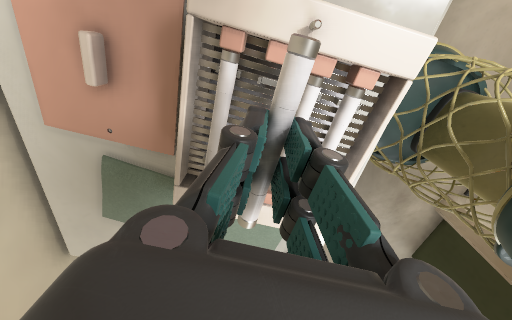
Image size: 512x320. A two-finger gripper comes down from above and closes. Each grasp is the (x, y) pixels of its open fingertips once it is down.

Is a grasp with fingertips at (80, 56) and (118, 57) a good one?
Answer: Yes

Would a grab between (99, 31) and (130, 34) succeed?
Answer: No

